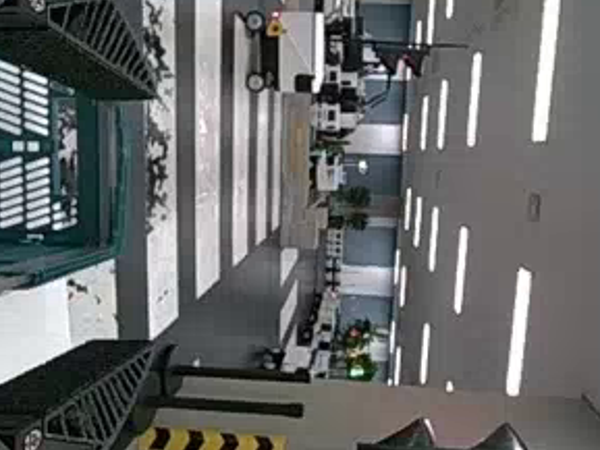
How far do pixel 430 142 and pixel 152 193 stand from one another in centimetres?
778.0

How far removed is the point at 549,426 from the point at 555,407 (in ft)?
0.850

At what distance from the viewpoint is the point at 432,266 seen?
843.2 cm

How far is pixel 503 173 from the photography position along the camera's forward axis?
4739 mm

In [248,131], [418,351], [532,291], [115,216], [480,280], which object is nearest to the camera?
[115,216]

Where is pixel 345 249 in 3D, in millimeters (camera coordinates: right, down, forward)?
(1431, 771, 13984)

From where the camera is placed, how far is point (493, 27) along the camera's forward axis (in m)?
5.315

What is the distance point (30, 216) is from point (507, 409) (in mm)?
3068

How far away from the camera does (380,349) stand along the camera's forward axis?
1367.9 cm

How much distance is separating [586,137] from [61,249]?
11.454 ft

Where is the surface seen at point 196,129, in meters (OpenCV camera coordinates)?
(-0.704, -0.653, 3.098)

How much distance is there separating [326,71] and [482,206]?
4.626 metres

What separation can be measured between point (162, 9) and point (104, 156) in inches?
95.84

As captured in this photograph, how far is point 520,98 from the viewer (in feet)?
14.201

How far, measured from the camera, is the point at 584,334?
293.4 cm

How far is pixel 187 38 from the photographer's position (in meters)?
2.878

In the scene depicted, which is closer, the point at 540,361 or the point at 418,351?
the point at 540,361

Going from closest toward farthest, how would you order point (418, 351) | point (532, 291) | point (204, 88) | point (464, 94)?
point (204, 88), point (532, 291), point (464, 94), point (418, 351)

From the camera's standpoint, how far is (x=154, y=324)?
103.49 inches

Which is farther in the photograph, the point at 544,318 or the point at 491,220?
the point at 491,220

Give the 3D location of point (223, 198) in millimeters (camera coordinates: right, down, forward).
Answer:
(-634, -226, 3780)

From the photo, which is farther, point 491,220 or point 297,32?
point 491,220

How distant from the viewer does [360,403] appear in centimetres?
289.5
